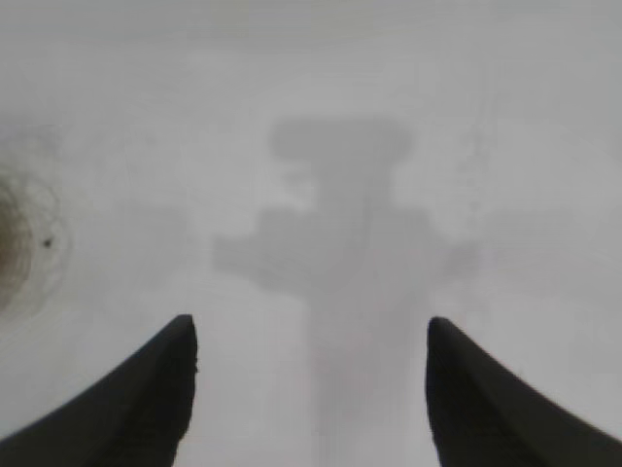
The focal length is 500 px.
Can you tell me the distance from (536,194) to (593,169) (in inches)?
1.45

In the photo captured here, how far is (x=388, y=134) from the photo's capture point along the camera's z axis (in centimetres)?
31.0

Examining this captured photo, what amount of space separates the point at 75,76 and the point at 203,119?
86 mm

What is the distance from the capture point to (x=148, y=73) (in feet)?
1.02

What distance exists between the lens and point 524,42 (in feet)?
1.02

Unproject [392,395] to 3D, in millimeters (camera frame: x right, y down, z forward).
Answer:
(52, 115, 333)

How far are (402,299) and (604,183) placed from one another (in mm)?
145

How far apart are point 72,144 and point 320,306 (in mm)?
189

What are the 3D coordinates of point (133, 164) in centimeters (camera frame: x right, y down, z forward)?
(-11.4, -3.7, 31.7)

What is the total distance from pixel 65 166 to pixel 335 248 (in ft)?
0.59

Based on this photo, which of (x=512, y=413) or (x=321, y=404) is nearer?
(x=512, y=413)

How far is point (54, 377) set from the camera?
0.34m

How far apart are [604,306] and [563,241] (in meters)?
0.05

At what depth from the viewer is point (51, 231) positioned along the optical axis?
325 millimetres

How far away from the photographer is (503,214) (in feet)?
1.05

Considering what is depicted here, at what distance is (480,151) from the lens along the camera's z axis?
12.43 inches

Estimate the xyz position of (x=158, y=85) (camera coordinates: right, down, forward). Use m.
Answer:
(-0.097, -0.086, 0.312)

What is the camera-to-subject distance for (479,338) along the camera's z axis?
327mm

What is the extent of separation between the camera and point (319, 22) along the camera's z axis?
305 mm

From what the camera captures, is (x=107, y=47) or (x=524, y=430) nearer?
(x=524, y=430)
